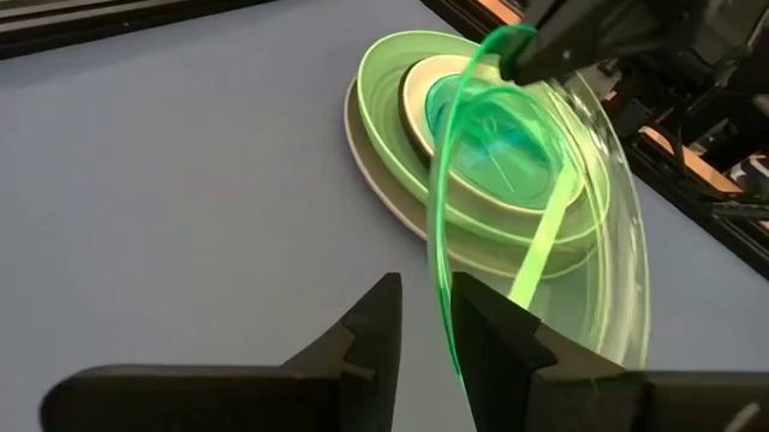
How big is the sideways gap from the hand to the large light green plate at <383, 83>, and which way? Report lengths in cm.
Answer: 1.5cm left
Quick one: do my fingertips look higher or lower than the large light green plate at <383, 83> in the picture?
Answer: lower
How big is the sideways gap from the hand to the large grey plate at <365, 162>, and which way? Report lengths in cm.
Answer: 2.8cm left
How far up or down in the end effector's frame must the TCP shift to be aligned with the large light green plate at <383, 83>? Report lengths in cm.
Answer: 5.3cm up
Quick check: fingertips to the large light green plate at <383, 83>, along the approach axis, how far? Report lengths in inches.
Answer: 10.5in
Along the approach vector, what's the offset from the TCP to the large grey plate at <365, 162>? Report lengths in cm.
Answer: 19.9cm
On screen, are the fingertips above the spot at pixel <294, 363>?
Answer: yes
